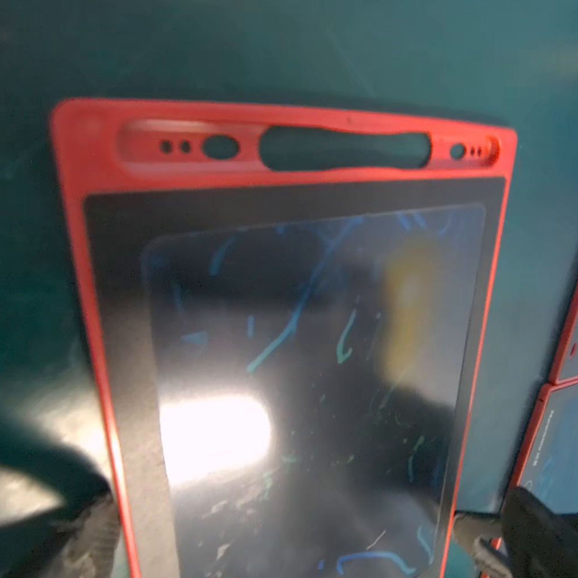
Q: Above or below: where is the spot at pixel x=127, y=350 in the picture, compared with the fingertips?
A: Above.
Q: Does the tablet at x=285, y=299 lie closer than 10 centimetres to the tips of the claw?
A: Yes.
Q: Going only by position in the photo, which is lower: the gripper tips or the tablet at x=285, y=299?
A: The gripper tips.
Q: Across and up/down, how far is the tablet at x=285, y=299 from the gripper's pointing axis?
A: Left: 0.7 centimetres, then up: 3.5 centimetres.
